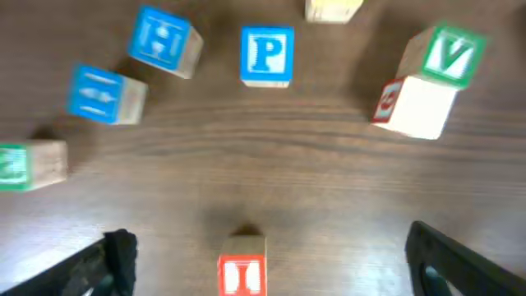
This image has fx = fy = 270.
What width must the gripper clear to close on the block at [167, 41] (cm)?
4.1cm.
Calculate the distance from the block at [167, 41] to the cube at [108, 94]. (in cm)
4.8cm.
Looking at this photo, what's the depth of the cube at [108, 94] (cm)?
16.1cm.
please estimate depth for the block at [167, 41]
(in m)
0.157m.
